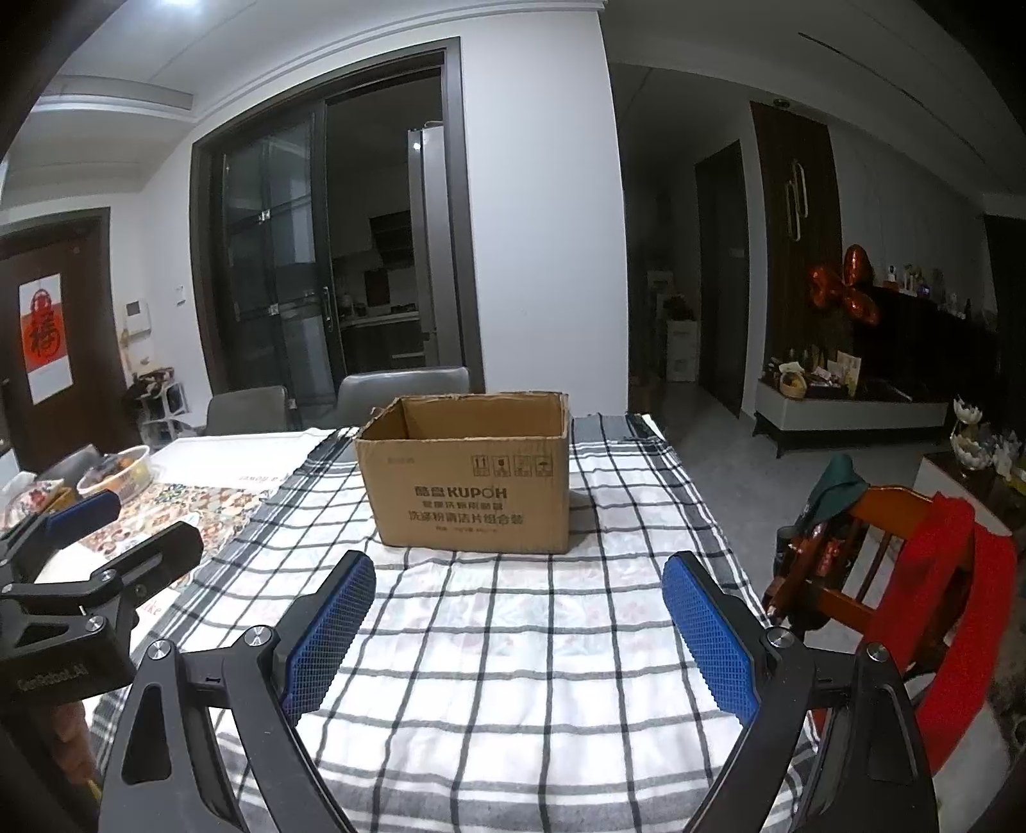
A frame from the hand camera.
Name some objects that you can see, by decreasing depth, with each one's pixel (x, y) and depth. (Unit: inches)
1. red balloon: [826, 288], 71.4 in
2. gray chair: [263, 409], 37.1 in
3. gray chair: [358, 394], 36.9 in
4. dark green cloth: [839, 487], 16.2 in
5. brown cardboard box: [479, 473], 16.0 in
6. checkered tablecloth: [520, 693], 11.0 in

